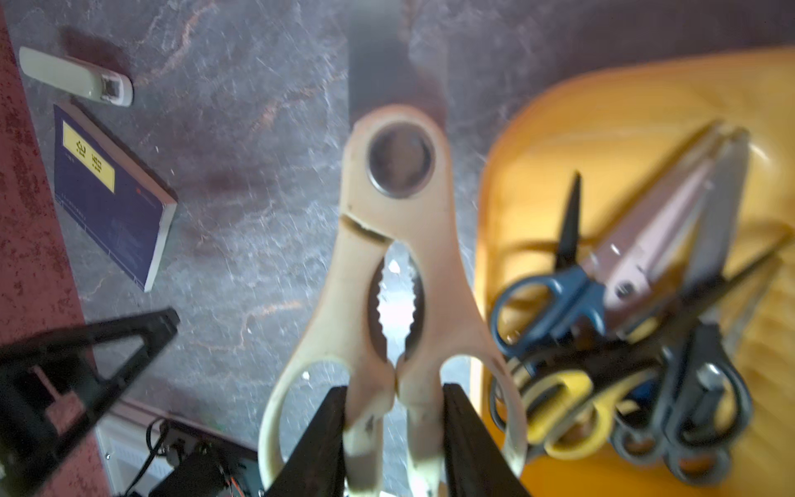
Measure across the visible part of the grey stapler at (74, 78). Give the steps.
Physical size ≈ 3.3 cm
Edges: (70, 93), (80, 60)
Size in the image = sqrt((80 - 70)^2 + (93 - 60)^2) = 34 px
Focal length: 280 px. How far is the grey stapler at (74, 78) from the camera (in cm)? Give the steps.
Distance from the camera = focal length * physical size / size in the image = 280 * 3.3 / 34 = 27.2 cm
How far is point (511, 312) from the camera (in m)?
0.209
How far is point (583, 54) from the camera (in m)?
0.171
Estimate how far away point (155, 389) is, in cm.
40.2
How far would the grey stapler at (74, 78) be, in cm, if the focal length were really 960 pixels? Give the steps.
Distance from the camera = focal length * physical size / size in the image = 960 * 3.3 / 34 = 93.2 cm
